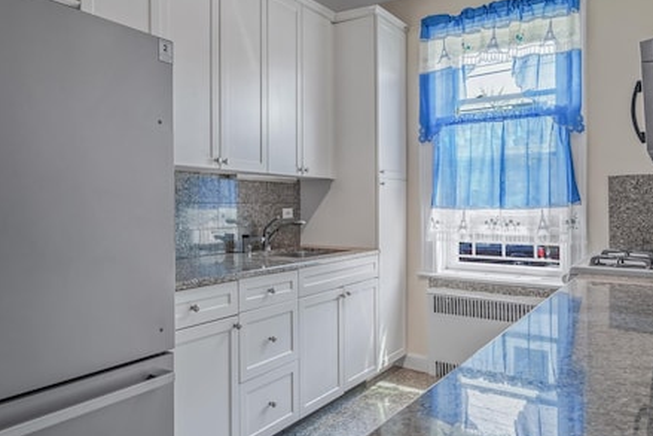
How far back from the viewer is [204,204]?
2.74m

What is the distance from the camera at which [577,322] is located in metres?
1.16

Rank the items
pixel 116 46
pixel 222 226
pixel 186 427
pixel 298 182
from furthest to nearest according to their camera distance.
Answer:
pixel 298 182 → pixel 222 226 → pixel 186 427 → pixel 116 46

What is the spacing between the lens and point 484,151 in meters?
3.28

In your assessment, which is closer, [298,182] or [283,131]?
[283,131]

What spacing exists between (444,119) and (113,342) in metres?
2.69

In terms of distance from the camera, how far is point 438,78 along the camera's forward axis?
346cm

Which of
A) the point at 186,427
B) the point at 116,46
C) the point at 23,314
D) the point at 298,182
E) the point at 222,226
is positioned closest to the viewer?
the point at 23,314

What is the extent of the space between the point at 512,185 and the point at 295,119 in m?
1.44

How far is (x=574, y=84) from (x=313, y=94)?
1568 mm

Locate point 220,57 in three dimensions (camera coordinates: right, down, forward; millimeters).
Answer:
(-541, -815, 2455)

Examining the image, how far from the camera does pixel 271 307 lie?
7.60ft

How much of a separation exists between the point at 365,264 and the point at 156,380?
184cm

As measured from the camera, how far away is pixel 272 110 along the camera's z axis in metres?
2.81

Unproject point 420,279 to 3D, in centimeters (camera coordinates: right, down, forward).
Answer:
(67, 44, 357)

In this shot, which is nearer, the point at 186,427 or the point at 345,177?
the point at 186,427

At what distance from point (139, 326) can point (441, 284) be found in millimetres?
2356

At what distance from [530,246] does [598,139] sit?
764 millimetres

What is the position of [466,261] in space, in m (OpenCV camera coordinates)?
(0.99, 0.31, 3.55)

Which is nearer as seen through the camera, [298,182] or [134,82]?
[134,82]

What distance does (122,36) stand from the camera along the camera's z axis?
1.45 metres

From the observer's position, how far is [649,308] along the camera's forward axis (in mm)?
1298

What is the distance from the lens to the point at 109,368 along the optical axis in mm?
1375
